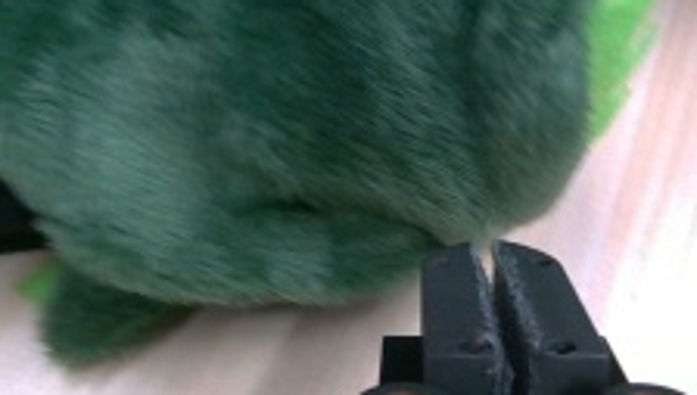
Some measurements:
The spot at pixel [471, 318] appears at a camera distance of 8.1 centimeters.
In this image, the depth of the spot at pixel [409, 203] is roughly 12.6 centimeters.
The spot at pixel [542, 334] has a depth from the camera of 7.7 centimeters.
